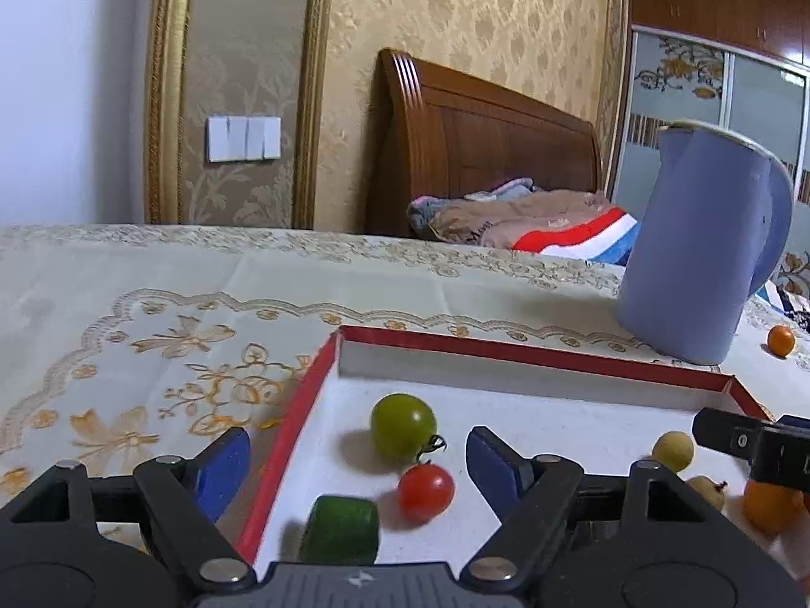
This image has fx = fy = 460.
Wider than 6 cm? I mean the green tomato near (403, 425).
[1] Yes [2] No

2

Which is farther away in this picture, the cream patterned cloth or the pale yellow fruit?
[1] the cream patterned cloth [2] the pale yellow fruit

1

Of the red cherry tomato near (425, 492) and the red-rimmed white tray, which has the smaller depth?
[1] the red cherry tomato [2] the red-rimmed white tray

1

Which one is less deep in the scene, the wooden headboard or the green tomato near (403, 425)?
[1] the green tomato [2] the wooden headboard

1

